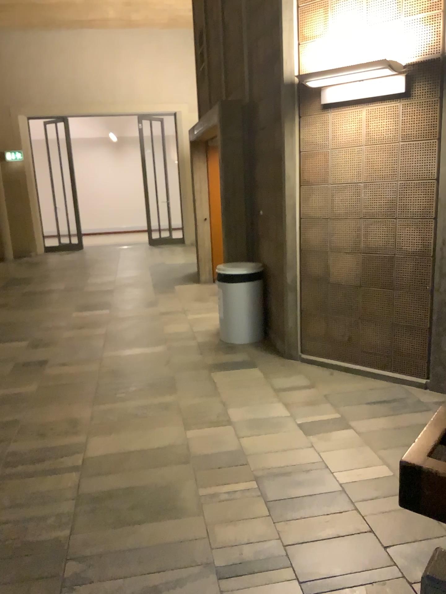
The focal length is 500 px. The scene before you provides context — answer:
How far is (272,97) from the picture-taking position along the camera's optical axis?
424 cm

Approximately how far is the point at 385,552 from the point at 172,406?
1.78 m

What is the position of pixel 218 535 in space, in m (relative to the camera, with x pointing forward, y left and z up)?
(2.18, 0.02, -1.08)

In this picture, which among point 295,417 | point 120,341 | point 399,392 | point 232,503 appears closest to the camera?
point 232,503

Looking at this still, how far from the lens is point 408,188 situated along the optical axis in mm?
3348

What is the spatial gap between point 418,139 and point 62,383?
3132 mm

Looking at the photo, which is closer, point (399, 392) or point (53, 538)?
point (53, 538)

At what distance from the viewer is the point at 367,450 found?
9.16 ft

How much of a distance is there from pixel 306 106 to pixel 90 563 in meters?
3.21

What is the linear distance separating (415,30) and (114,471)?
10.5ft

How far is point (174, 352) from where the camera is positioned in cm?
451

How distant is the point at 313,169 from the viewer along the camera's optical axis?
149 inches

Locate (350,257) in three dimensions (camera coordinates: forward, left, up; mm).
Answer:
(3730, -964, 247)

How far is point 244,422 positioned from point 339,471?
0.76 m

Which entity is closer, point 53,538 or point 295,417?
point 53,538

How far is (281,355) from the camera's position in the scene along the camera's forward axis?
14.4ft

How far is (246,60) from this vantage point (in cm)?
459

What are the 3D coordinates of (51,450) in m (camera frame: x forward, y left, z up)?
(2.94, 1.01, -0.94)

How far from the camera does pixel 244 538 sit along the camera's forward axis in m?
2.16

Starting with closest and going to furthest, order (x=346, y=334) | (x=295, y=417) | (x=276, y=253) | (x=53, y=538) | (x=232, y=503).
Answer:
(x=53, y=538) → (x=232, y=503) → (x=295, y=417) → (x=346, y=334) → (x=276, y=253)

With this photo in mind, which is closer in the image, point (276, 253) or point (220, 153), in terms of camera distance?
point (276, 253)

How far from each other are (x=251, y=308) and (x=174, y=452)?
2.04 metres

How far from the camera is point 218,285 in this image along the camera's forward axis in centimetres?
470
